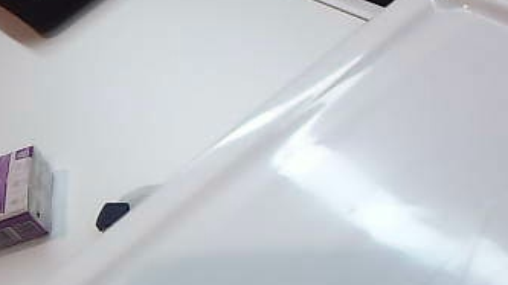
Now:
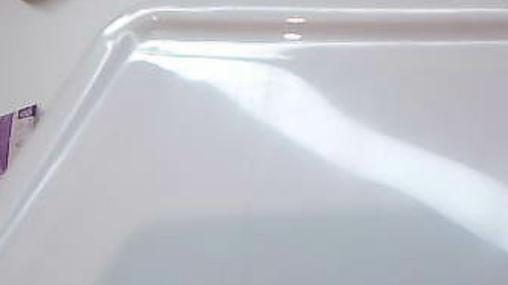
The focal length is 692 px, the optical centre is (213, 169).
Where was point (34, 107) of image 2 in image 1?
[31, 148]
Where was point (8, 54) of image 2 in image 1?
[4, 95]
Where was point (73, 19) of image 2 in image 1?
[69, 61]
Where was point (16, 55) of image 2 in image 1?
[12, 96]
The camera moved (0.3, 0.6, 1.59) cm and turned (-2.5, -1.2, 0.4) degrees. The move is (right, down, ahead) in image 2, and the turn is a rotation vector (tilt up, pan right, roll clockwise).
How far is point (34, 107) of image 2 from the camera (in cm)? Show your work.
Same point in image 1: (31, 148)
Lens distortion: small
Without the rotation = (31, 148) rotated by (2.5, 1.2, -0.4) degrees = (46, 119)
Parallax in x = 46 − 34 = 12 px
Pixels from centre = 46 − 213 = -167 px
Depth = (focal length × move right − pixels from centre × move ahead) ÷ parallax = (692 × 0.3 − (-167) × 1.59) ÷ 12 = (207.6 − (-265.53)) ÷ 12 = 473.13 ÷ 12 = 39.4 cm
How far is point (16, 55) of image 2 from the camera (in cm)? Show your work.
Same point in image 1: (12, 96)
Lens distortion: small
Without the rotation = (12, 96) rotated by (2.5, 1.2, -0.4) degrees = (26, 67)
Parallax in y = 67 − 55 = 12 px
Pixels from centre = 67 − 169 = -102 px
Depth = (focal length × move down − pixels from centre × move ahead) ÷ parallax = (692 × 0.6 − (-102) × 1.59) ÷ 12 = (415.2 − (-162.18)) ÷ 12 = 577.38 ÷ 12 = 48.1 cm
